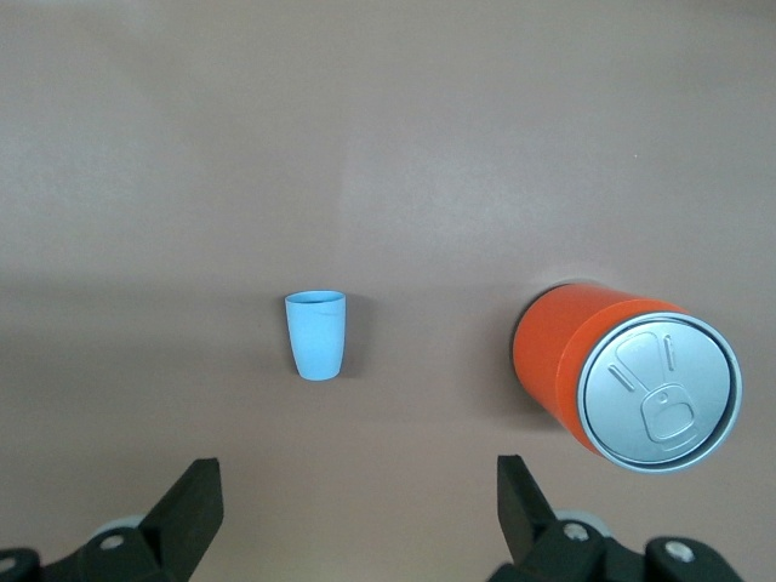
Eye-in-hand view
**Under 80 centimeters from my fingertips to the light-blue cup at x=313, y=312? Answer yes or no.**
yes

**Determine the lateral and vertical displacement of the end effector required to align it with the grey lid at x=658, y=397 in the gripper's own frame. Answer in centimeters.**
27.9 to the right, then 7.8 down

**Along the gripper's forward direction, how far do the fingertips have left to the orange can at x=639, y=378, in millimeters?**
289

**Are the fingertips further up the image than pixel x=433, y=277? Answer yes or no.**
no

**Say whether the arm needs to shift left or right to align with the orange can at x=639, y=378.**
right

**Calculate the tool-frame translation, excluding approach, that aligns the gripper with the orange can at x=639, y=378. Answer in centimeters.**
25.9 to the right, then 5.9 down

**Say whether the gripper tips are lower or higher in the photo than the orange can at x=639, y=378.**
lower

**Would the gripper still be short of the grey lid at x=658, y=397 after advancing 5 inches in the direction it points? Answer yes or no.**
yes

